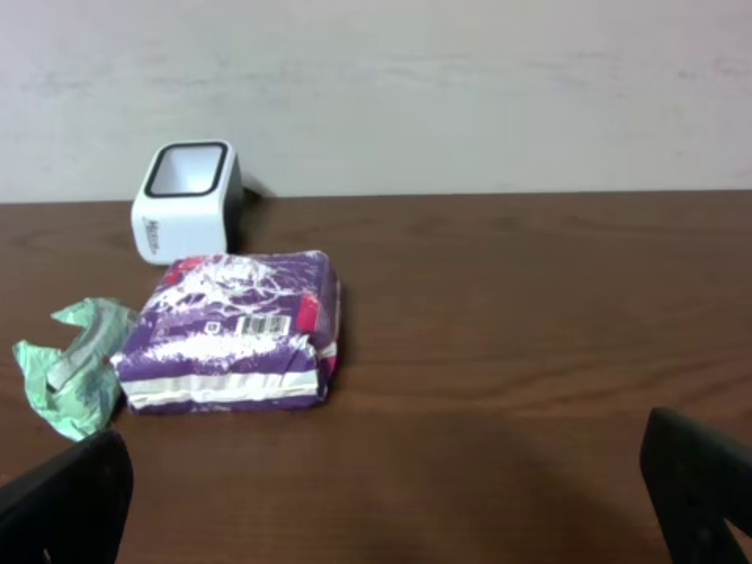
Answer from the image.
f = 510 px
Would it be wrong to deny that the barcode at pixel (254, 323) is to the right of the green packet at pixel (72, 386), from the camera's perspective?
yes

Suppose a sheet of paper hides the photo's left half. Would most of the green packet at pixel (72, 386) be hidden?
yes

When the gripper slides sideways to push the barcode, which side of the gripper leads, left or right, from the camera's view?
left

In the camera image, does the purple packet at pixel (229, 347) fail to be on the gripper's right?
yes

